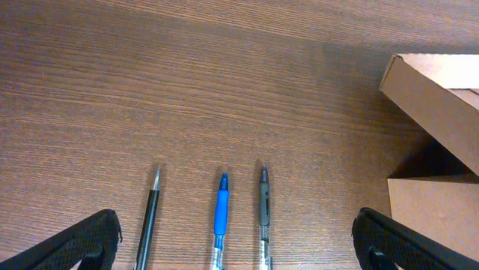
**How far sideways, vertically and forward or back is the box @ column 430, row 89 from the tool tip? Give it in cm. Answer in JSON. Use signs: + is right and down and forward.**
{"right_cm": 16.4, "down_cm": -1.7, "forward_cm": 13.3}

